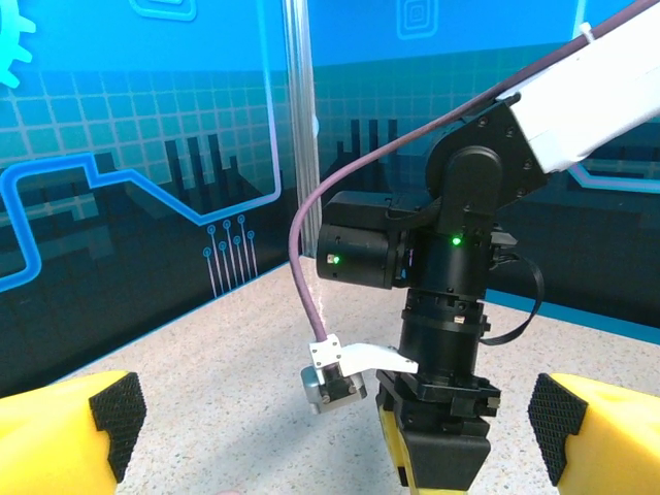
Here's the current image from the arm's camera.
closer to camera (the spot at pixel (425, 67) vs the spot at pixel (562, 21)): spot at pixel (562, 21)
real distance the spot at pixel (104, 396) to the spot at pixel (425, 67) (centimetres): 74
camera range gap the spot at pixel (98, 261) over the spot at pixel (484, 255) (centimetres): 33
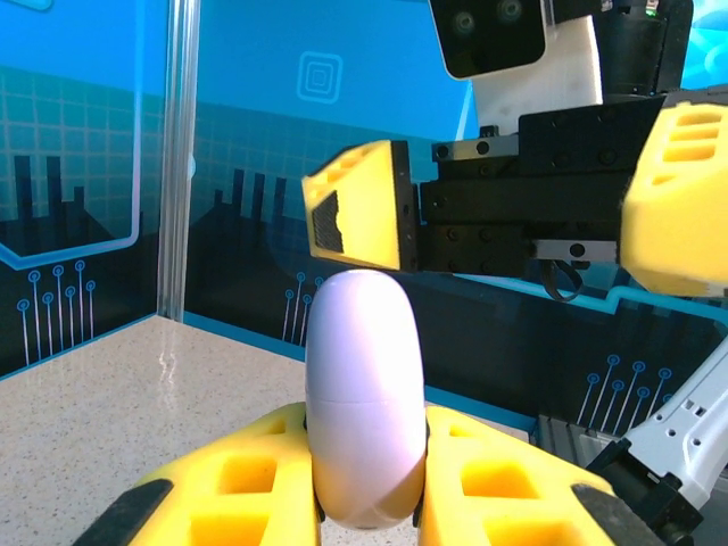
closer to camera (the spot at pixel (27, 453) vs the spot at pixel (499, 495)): spot at pixel (499, 495)
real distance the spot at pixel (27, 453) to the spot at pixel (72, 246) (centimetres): 32
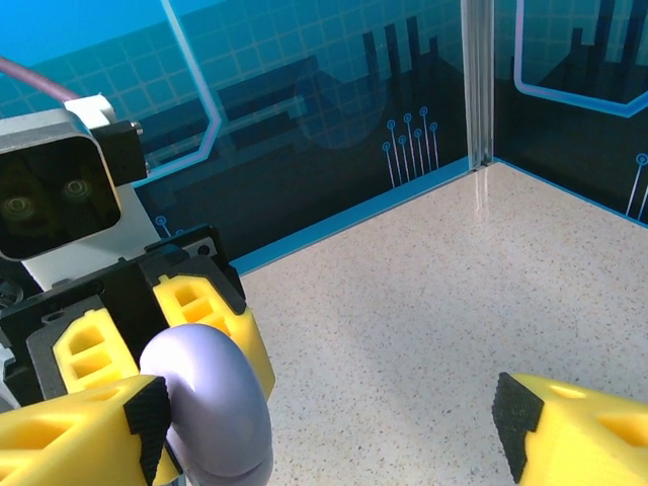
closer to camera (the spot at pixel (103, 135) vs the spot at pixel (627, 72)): spot at pixel (103, 135)
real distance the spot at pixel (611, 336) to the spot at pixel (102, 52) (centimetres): 75
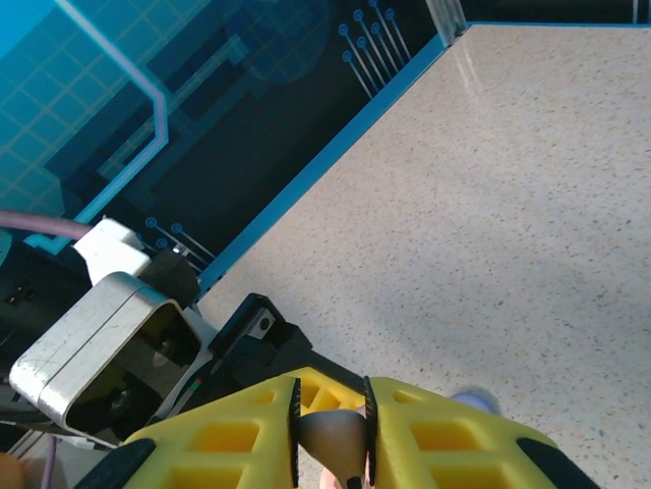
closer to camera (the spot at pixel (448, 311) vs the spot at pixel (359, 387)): spot at pixel (359, 387)
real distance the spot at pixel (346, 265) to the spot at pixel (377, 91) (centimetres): 41
